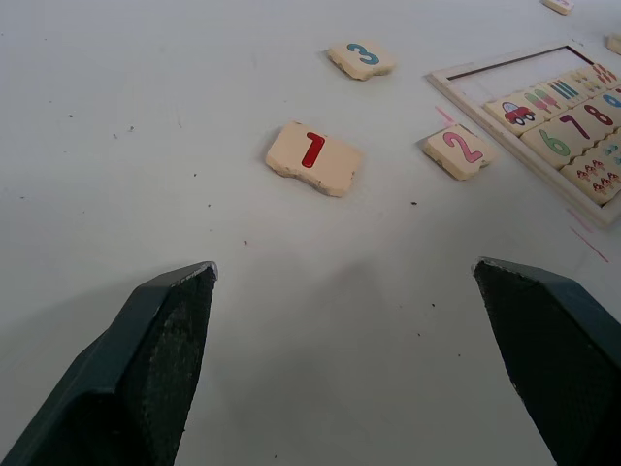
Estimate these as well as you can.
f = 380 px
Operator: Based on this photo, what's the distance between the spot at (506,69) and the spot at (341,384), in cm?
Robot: 26.0 centimeters
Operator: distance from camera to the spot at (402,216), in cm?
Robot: 15.8 centimeters
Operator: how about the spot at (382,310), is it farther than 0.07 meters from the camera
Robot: yes
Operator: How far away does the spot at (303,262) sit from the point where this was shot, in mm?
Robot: 132 millimeters
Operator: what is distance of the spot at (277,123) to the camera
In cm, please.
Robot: 17.0 centimeters
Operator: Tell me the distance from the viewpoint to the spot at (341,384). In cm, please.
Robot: 11.1 centimeters
